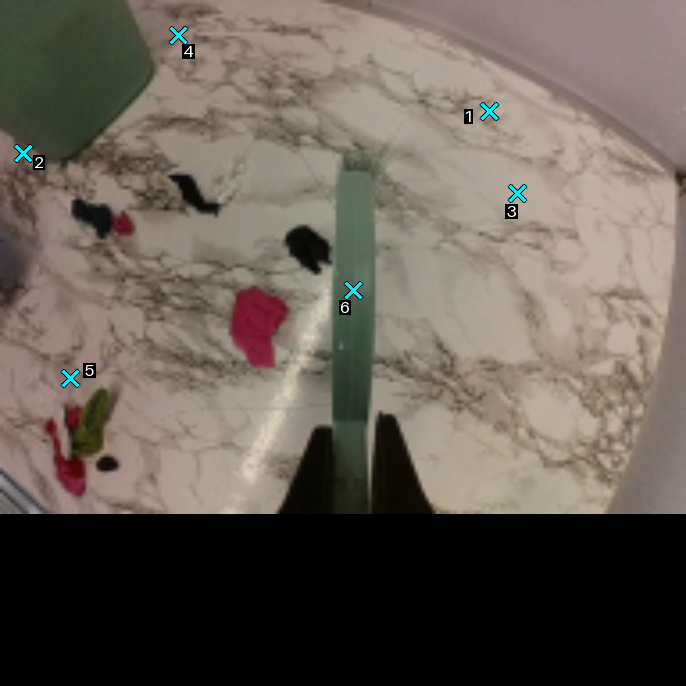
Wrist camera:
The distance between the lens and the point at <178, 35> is 38.7 centimeters.
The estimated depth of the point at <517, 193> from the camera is 35.0 centimeters.
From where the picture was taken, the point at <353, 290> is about 8.3 centimeters away.
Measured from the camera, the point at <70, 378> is 29.8 centimeters away.
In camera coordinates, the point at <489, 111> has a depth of 37.0 centimeters.
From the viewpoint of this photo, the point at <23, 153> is 35.1 centimeters away.
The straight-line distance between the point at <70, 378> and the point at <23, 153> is 29.7 centimeters.
